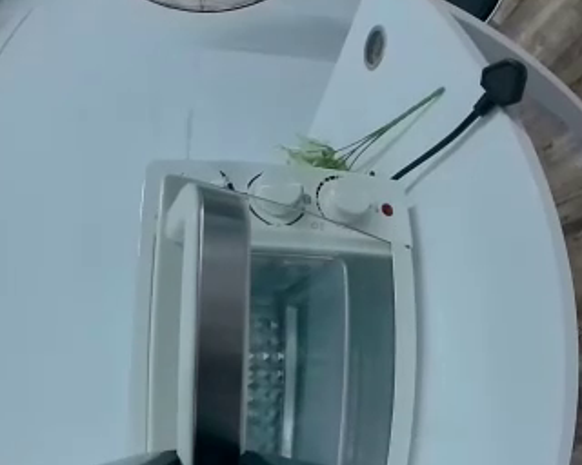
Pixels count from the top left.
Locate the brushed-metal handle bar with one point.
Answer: (213, 387)
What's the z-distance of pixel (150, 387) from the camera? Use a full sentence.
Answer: Pixel (150, 387) sits 6.6 inches from the camera.
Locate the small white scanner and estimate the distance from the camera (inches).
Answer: I don't see the small white scanner anywhere in the frame.
